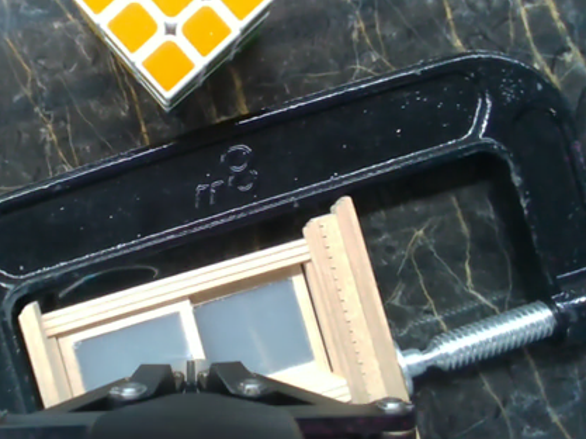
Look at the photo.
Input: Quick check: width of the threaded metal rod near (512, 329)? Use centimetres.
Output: ~1.4 cm.
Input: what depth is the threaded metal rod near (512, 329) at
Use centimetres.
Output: ~26.2 cm.
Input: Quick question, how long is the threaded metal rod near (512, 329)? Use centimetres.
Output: ~6.5 cm.
